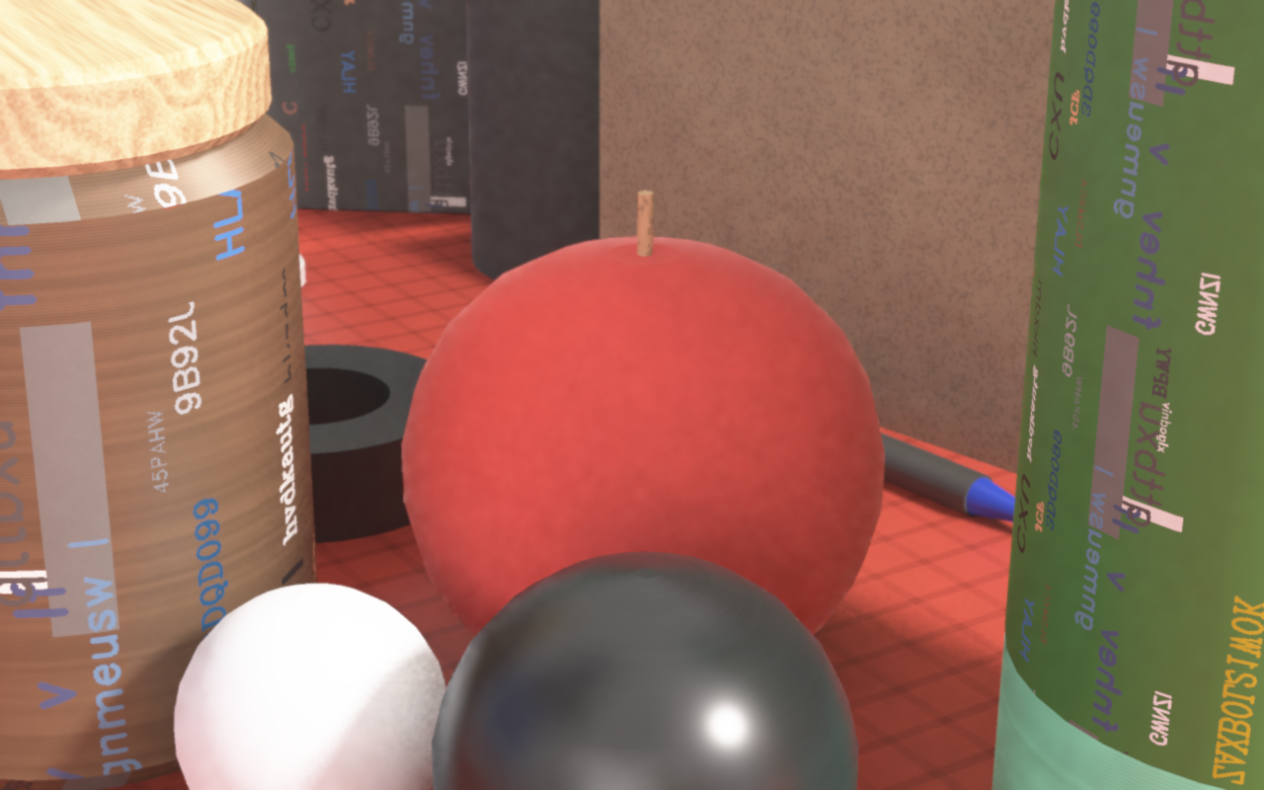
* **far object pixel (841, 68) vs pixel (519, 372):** pixel (841, 68)
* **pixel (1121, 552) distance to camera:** 25cm
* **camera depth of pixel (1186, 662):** 25cm
